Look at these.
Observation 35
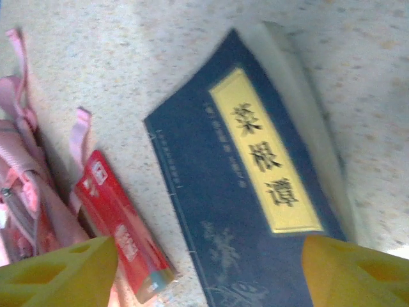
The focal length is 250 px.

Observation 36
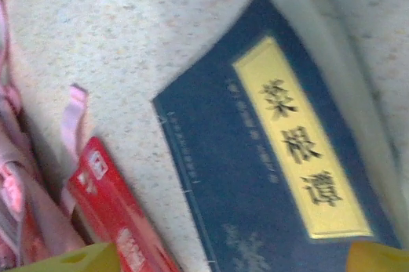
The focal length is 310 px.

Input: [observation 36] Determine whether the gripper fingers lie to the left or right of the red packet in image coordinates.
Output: right
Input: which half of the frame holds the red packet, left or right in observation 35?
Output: left
